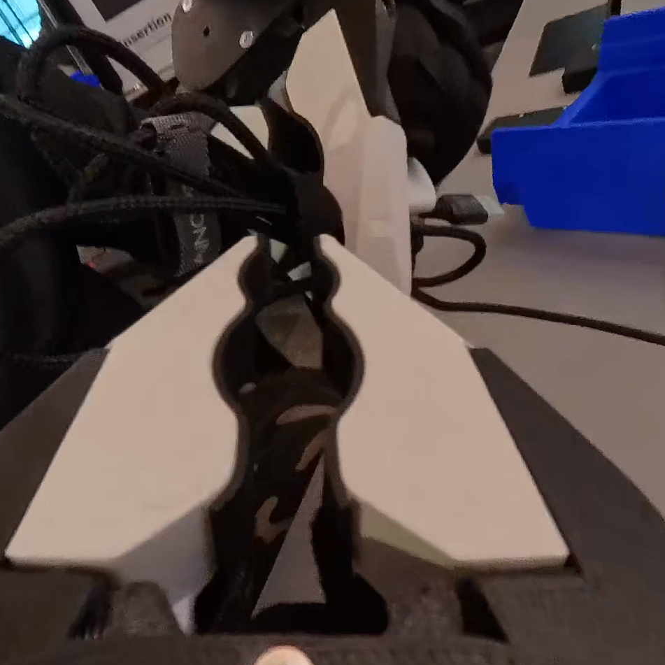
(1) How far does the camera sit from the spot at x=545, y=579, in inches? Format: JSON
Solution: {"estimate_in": 2.6}
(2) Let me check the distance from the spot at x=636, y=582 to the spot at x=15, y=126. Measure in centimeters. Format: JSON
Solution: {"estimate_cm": 40.5}
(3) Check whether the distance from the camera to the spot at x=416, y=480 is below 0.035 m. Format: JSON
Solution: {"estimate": false}
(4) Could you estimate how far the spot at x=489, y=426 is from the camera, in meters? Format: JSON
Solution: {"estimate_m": 0.084}
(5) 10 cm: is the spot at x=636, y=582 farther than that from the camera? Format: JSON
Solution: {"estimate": false}
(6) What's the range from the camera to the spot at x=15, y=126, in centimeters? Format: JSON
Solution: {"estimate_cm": 34.6}
